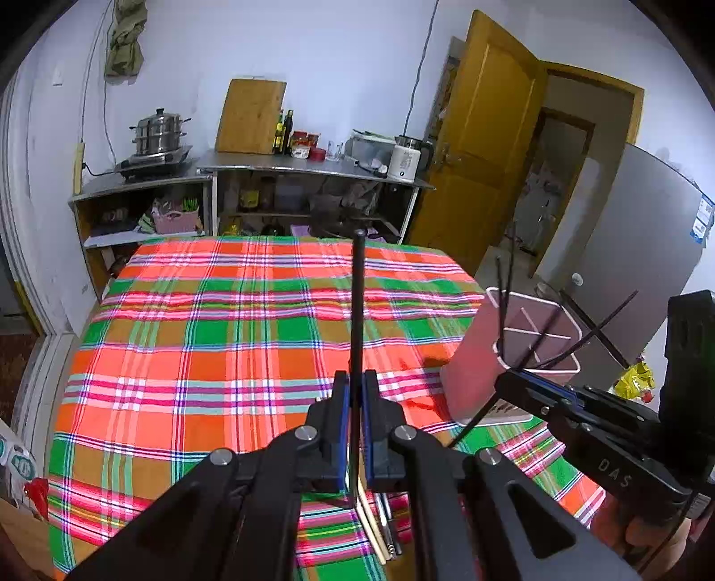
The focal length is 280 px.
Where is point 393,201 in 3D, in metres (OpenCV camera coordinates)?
(0.247, -0.653, 1.608)

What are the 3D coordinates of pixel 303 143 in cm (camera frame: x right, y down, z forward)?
(-27.2, -90.3, 130.7)

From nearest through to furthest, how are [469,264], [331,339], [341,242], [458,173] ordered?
[331,339]
[341,242]
[458,173]
[469,264]

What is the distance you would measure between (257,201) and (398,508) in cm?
151.0

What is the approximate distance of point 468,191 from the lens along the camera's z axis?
155.2 cm

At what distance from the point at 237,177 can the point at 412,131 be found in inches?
44.83

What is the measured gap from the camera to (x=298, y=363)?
12.49 inches

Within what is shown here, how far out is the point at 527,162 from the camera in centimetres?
256.2

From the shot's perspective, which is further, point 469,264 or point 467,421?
point 469,264

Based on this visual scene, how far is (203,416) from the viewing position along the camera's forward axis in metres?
0.234

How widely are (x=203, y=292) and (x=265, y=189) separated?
1.199 m

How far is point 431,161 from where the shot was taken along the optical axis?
1272mm

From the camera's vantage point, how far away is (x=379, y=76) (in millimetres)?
1206

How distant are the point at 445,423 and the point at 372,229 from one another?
1.456m

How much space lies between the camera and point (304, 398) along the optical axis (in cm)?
28.5

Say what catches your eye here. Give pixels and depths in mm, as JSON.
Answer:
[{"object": "utensils", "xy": [384, 527], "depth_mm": 190}, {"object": "desk", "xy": [250, 313], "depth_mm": 358}]

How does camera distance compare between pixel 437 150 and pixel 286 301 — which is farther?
pixel 437 150

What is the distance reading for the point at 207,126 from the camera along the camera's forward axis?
109.7 centimetres
